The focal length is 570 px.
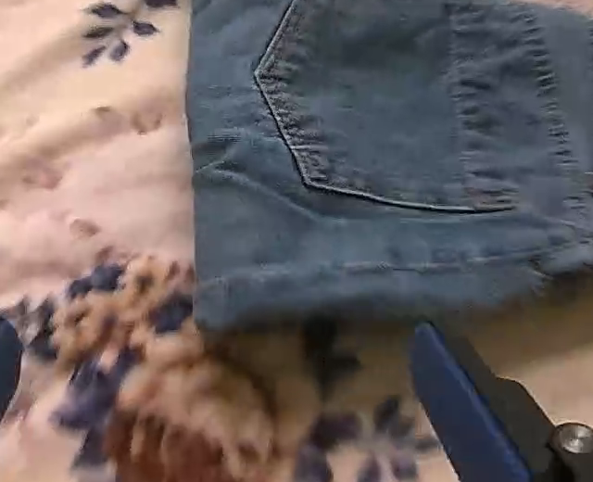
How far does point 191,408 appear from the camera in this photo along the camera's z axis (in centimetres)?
26.2

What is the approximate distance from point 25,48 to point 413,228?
0.261m

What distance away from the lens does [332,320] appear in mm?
287

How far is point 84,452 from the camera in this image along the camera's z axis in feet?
0.809

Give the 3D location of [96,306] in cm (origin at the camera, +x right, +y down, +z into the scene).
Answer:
(-9.8, 3.4, 27.0)

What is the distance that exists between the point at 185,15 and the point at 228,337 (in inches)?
8.10

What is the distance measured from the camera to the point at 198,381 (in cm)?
26.7

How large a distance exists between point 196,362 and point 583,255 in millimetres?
209

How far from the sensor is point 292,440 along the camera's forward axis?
0.266 meters

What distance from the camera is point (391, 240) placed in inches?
10.48

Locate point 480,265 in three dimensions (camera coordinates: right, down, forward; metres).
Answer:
(0.090, 0.014, 0.270)

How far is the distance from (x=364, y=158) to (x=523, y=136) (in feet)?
0.325

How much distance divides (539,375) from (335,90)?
7.66 inches

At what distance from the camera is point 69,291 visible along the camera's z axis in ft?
0.888

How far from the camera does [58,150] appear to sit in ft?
0.972

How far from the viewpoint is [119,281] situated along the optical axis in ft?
0.906

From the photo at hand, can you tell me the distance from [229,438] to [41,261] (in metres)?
0.131

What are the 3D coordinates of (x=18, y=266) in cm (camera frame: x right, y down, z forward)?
(-14.3, 1.6, 27.1)
